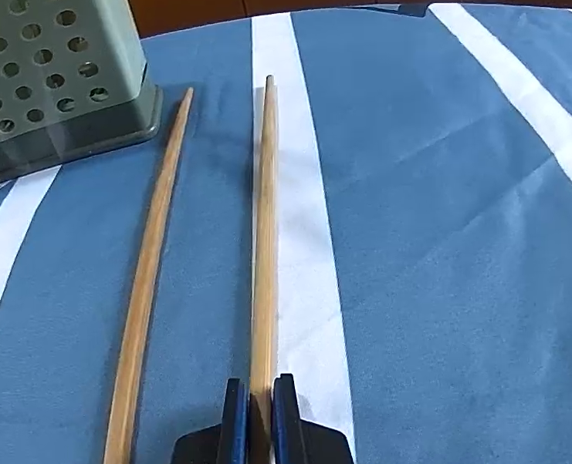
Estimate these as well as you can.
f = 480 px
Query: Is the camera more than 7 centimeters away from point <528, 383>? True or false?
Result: True
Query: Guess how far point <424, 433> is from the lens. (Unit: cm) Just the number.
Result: 11.4
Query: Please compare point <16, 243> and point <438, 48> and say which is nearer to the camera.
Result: point <16, 243>
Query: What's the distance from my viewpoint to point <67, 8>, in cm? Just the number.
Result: 17.6
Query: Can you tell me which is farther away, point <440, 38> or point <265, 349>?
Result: point <440, 38>
